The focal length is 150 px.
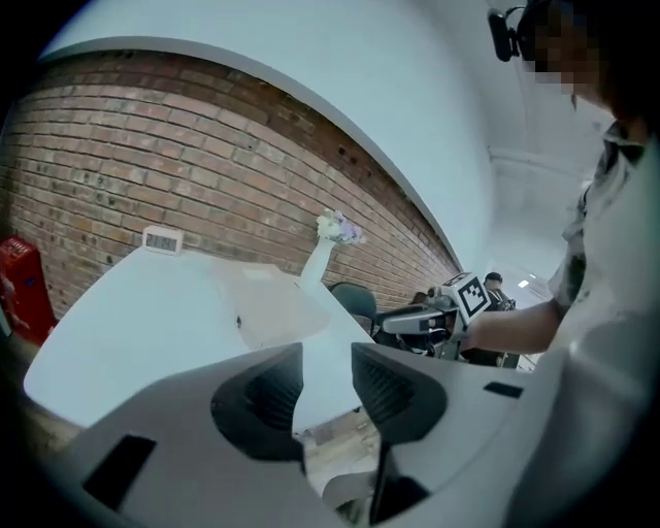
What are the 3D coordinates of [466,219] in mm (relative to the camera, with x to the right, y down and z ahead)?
(1374, -454, 1233)

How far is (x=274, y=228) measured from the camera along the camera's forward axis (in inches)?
24.97

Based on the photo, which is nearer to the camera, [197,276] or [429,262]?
[197,276]

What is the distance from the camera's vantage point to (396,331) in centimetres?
24.3

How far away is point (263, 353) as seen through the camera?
0.089 metres

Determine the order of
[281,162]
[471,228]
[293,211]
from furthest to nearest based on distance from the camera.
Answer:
[471,228] > [293,211] > [281,162]

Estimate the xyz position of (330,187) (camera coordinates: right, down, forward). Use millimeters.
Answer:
(4, -357, 675)

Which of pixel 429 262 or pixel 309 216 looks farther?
pixel 429 262

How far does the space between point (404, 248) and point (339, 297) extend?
65.8 cm

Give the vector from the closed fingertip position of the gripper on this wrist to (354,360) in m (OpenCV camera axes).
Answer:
(0.011, 0.020, -0.004)

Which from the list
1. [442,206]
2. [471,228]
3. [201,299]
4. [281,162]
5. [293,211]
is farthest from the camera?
[471,228]

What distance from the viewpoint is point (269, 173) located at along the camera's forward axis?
0.536m

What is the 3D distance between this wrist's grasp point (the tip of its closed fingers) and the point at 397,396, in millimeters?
57

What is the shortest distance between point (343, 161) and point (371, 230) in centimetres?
41.8

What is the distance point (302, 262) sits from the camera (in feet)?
2.504

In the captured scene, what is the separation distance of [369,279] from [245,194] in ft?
2.949

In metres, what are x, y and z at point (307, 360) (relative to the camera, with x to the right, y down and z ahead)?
(-0.050, 0.220, 0.320)

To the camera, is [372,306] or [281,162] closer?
[281,162]

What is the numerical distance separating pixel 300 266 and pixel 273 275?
257mm

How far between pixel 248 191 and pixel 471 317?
735 mm

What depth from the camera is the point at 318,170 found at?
0.617 m

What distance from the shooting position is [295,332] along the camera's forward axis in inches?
12.60

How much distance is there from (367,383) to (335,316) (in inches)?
19.82

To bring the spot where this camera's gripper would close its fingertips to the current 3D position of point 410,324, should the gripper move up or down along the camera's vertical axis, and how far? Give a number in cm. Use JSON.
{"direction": "down", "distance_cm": 4.8}

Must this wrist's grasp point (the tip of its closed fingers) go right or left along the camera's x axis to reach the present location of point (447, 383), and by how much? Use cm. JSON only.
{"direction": "right", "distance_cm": 4.0}

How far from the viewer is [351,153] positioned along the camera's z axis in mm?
645

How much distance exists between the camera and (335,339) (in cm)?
43.9
